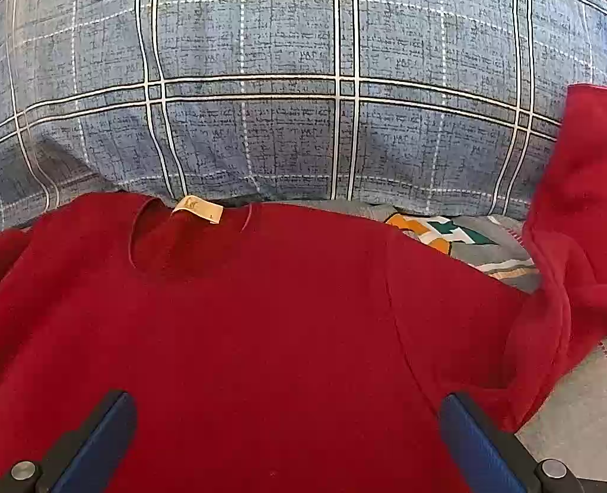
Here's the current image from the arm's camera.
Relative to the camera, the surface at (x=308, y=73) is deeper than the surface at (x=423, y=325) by 59 millimetres.
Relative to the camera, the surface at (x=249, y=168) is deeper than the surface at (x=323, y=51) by 52 millimetres.
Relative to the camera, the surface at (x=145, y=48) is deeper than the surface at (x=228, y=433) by 93 millimetres.
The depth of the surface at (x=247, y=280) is 233 millimetres.
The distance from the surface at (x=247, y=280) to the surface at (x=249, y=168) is 116 millimetres.
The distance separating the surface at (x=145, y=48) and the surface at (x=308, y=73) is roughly 134 millimetres.
